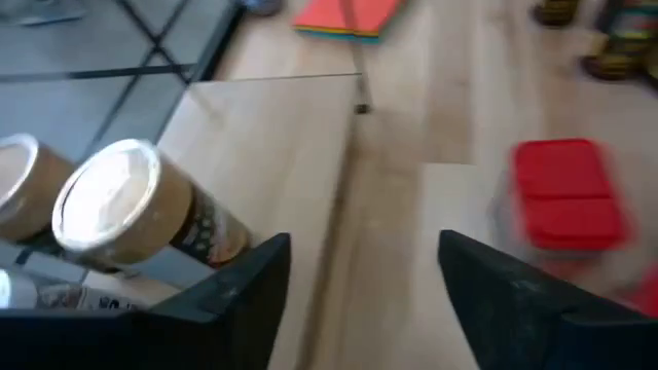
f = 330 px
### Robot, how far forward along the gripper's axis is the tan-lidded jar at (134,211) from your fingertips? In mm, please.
40 mm along the approach axis.

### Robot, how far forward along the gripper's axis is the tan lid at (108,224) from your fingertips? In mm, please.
36 mm along the approach axis.

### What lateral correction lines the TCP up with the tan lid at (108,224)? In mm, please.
About 109 mm left.

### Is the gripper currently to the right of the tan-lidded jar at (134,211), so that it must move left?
Yep.

